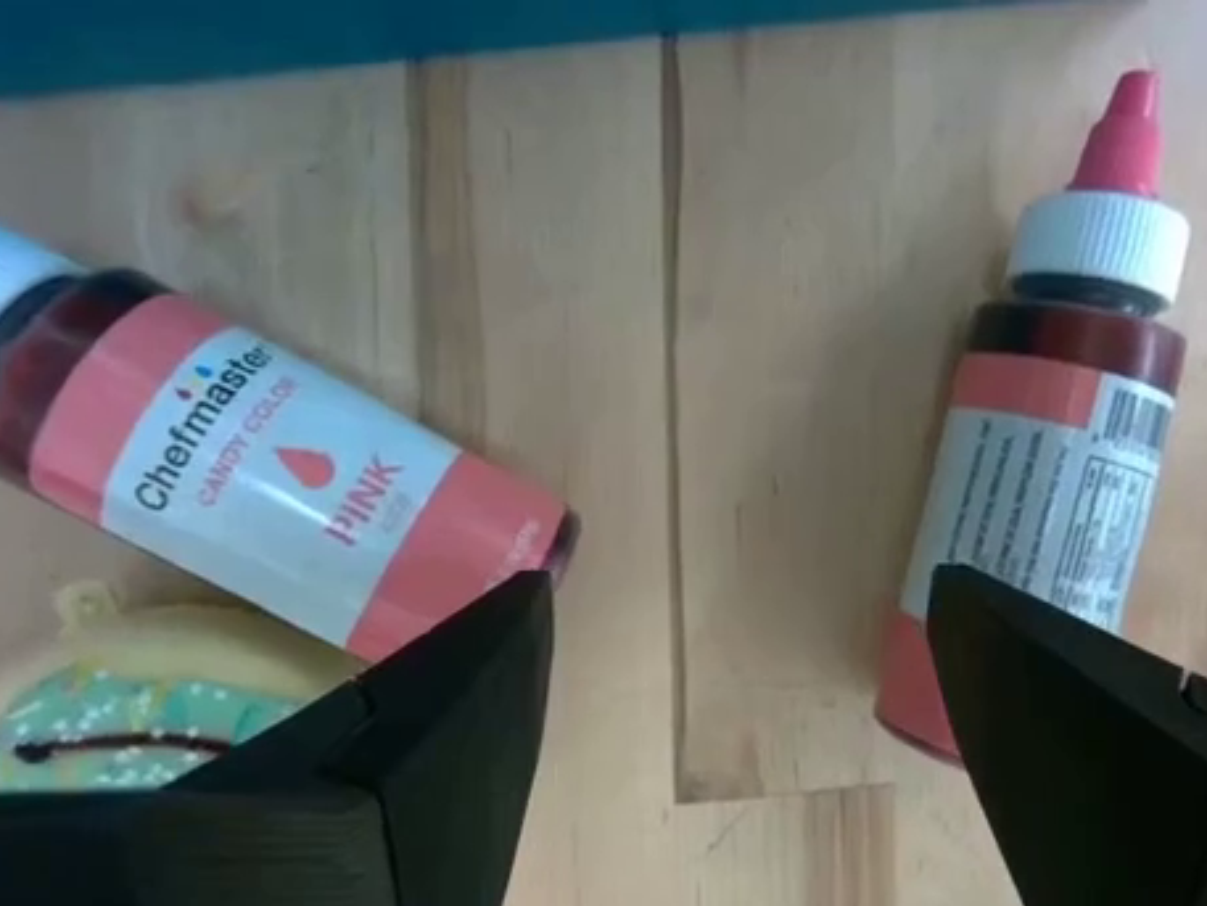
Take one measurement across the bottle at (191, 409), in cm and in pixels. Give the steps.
Real size ≈ 3.2 cm
Edge pixels: (126, 537), (234, 325)
Size in the image = √((234 - 126)² + (537 - 325)²) = 238 px
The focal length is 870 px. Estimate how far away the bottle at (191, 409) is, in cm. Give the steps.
Depth = focal length × real size / size in the image = 870 × 3.2 / 238 = 11.7 cm
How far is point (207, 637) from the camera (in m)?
0.12
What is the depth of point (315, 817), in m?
0.05
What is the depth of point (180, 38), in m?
0.14
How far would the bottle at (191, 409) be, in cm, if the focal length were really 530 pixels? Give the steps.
Depth = focal length × real size / size in the image = 530 × 3.2 / 238 = 7.1 cm
